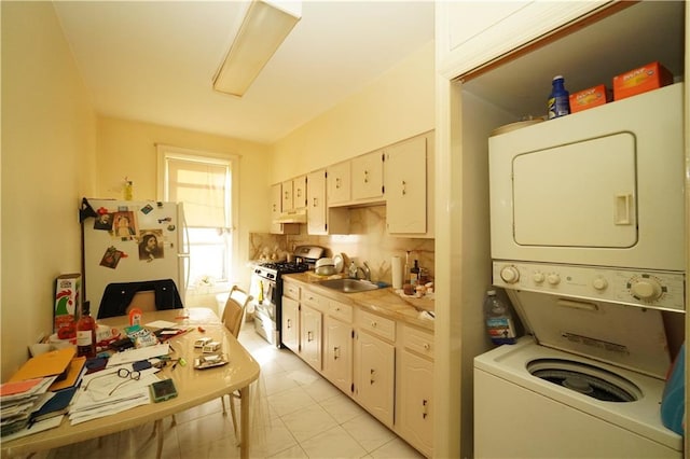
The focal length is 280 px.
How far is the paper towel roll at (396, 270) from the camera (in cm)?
238.7
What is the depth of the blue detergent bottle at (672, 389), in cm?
69.5
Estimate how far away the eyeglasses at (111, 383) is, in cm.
114.8
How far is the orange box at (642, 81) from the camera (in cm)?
82.1
